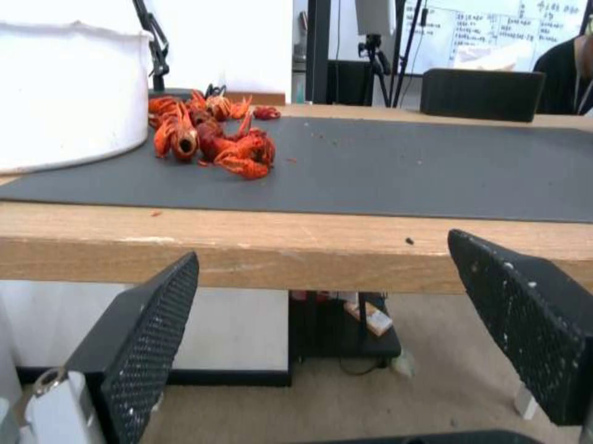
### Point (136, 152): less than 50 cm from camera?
Yes

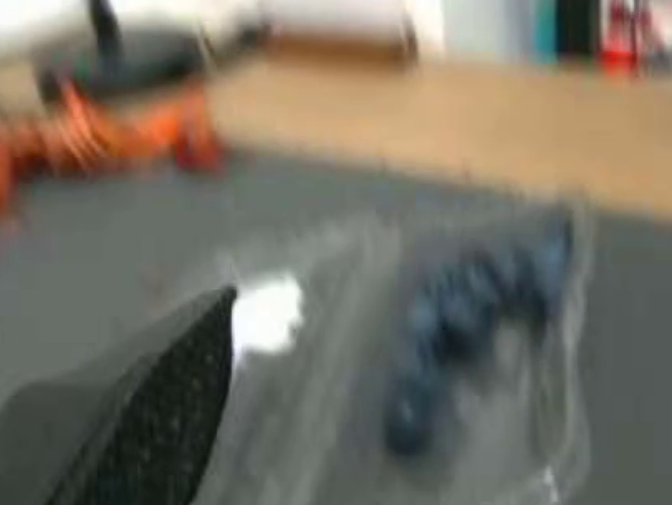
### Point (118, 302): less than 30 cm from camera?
No

